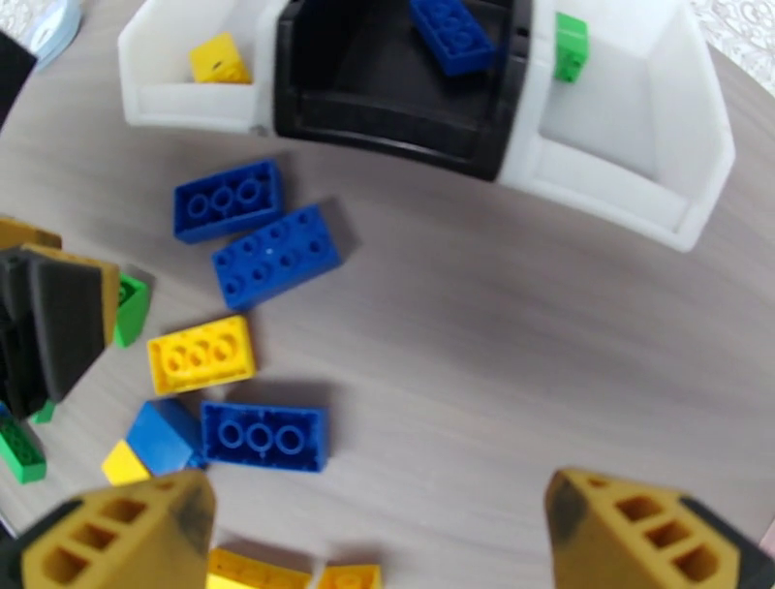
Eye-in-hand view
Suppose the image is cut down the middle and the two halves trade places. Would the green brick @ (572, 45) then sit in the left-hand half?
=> yes
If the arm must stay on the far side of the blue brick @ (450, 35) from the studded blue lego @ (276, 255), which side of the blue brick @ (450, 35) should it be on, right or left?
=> right
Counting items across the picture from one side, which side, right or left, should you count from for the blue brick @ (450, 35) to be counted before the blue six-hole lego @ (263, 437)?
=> right
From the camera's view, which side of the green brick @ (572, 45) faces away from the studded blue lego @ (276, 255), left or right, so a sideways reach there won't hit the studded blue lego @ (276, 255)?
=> right
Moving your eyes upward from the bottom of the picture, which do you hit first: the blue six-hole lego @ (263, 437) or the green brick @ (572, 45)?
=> the blue six-hole lego
